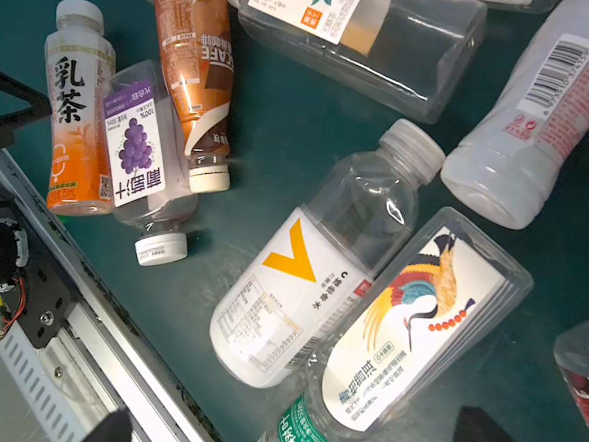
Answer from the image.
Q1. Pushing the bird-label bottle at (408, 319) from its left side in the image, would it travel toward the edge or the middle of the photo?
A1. the edge

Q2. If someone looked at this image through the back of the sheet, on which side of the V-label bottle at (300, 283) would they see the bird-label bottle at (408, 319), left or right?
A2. left

